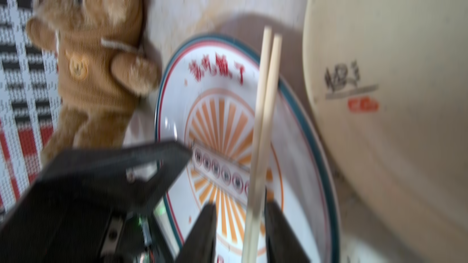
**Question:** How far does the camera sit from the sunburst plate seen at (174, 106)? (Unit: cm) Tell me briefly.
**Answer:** 19.3 cm from the camera.

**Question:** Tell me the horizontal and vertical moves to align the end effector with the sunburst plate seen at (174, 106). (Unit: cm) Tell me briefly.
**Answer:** About 6.5 cm to the left and 0.4 cm up.

